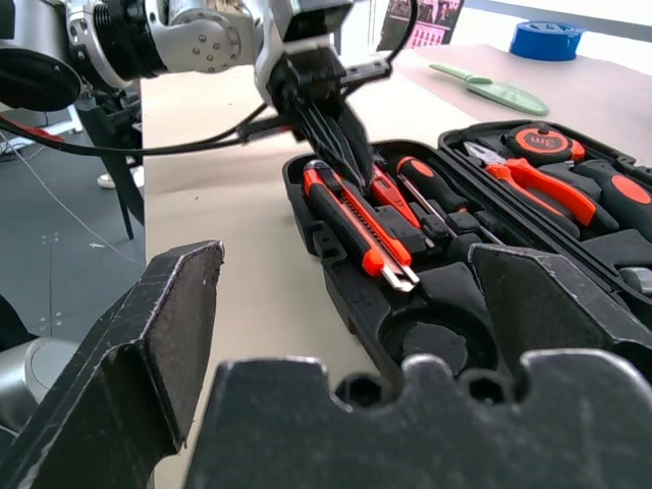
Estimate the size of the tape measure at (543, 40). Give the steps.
Physical span: about 10.6 cm
Edges: (514, 37), (577, 44)
Span in the image = sqrt((577 - 514)^2 + (44 - 37)^2) = 63 px
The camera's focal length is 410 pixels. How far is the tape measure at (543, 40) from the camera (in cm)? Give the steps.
Depth = focal length * physical span / span in the image = 410 * 10.6 / 63 = 69.0 cm
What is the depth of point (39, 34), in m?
0.28
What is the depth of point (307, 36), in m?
0.26
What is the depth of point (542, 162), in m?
0.36
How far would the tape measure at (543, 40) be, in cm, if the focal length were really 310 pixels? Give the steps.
Depth = focal length * physical span / span in the image = 310 * 10.6 / 63 = 52.2 cm
